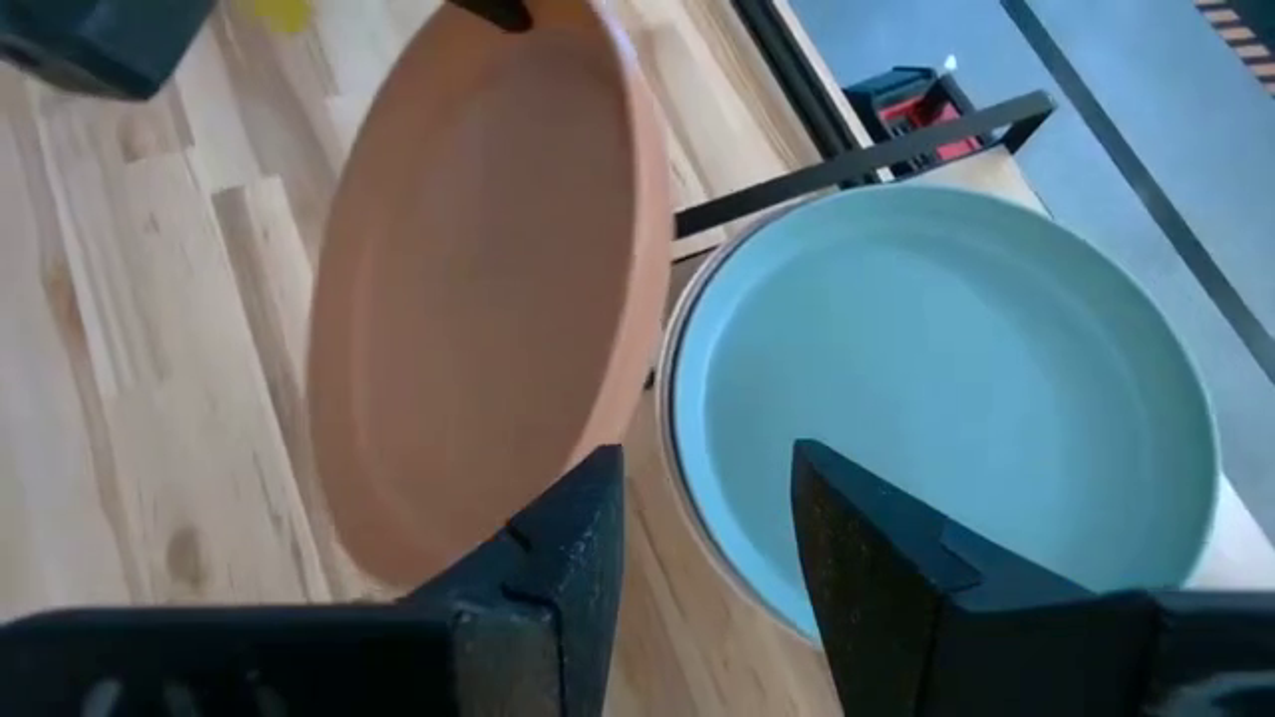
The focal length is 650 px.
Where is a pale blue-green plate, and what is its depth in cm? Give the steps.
Pixel: (913, 329)
Edges: (673, 440), (1187, 361)
Span in the image = sqrt((1187 - 673)^2 + (440 - 361)^2) = 520 px
Real span ≈ 18.9 cm
Distance from the camera = focal length * real span / span in the image = 650 * 18.9 / 520 = 23.6 cm
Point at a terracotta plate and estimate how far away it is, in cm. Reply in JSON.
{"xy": [493, 267], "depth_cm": 20.9}
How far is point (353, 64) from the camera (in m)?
0.46
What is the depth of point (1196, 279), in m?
1.50
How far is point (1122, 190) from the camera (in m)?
1.56
